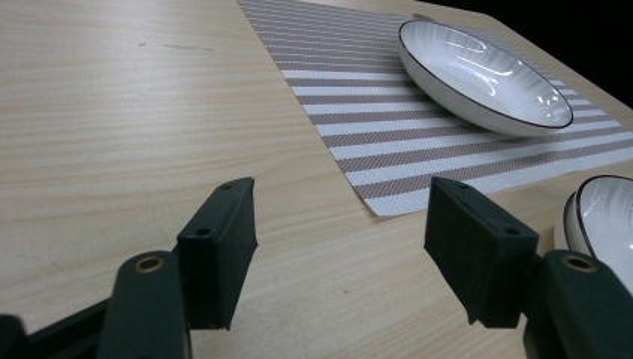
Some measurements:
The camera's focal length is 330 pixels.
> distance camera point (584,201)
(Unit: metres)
0.202 m.
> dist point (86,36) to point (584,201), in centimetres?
34.2 cm.
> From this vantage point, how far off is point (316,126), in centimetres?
22.6 cm.
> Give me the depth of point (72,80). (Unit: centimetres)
18.6 cm.
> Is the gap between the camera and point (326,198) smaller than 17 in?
Yes.
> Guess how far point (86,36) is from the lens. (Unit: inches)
8.5 in.
